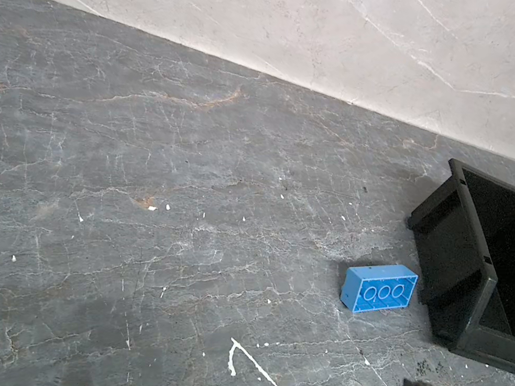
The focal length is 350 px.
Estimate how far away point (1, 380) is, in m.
0.209
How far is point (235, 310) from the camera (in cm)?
28.2
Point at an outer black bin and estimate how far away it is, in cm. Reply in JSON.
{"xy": [507, 295], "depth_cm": 38.1}
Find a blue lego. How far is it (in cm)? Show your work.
Location: (379, 286)
Edges: (378, 266), (380, 309)
Apparent span = sqrt((380 - 378)**2 + (309 - 266)**2) = 43 px
Real span ~ 3.9 cm
Distance = focal length * real span / apparent span = 350 * 3.9 / 43 = 31.7 cm
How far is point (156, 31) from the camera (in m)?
0.500
